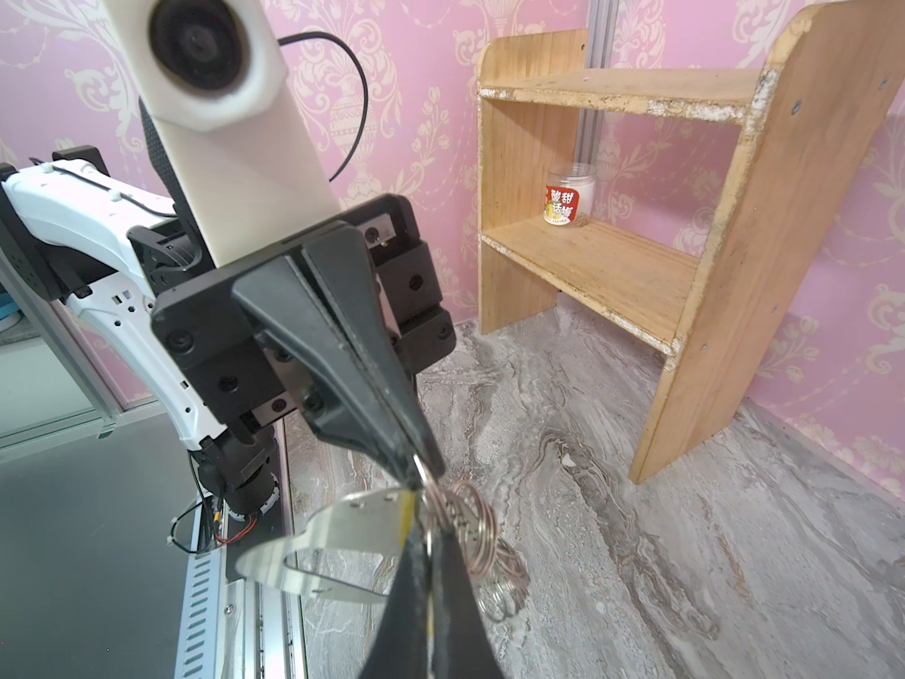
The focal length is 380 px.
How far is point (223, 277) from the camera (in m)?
0.12
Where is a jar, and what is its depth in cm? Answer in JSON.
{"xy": [570, 180], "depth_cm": 64.0}
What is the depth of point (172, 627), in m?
0.43
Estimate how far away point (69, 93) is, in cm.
50.9
